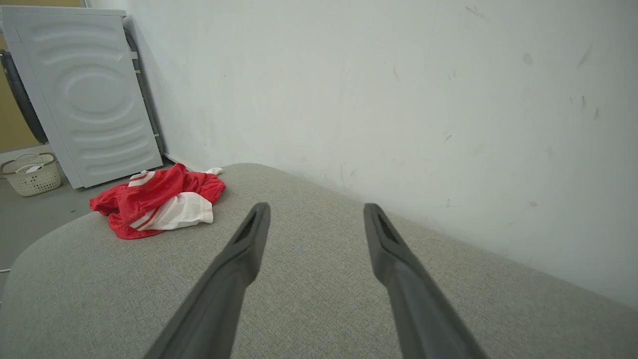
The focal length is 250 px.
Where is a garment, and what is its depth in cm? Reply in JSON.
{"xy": [165, 201], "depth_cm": 38.6}
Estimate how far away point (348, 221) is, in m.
0.403
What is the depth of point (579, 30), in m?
0.282
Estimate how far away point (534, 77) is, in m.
0.329
